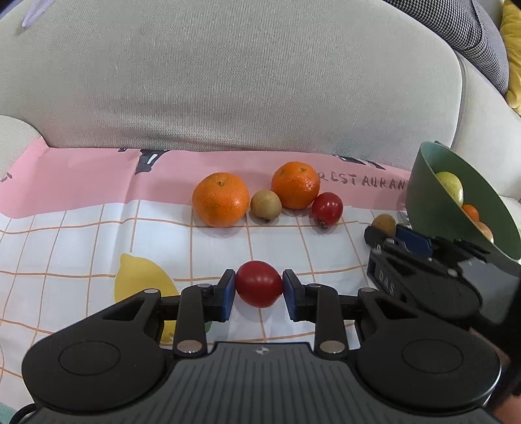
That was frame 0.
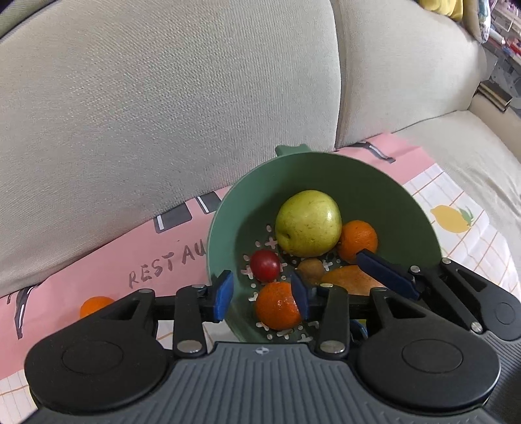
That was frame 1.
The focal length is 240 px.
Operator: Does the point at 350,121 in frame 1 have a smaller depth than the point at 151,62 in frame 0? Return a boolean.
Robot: False
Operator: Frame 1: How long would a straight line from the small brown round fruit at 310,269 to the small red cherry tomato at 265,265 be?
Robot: Approximately 0.043 m.
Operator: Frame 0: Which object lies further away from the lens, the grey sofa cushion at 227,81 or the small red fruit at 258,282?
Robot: The grey sofa cushion.
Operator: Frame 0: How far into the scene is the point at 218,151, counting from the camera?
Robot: Approximately 0.310 m.
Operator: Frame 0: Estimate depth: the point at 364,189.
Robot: Approximately 0.284 m.
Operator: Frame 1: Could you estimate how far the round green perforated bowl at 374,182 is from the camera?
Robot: Approximately 0.219 m.
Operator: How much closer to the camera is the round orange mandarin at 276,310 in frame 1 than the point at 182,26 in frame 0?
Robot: 0.032 m.
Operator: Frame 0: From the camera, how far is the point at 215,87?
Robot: Approximately 0.264 m.
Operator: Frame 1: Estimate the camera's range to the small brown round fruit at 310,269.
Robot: Approximately 0.216 m.
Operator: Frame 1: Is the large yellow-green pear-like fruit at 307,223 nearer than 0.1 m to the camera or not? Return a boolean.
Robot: False
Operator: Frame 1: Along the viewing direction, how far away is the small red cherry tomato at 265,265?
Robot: Approximately 0.217 m.
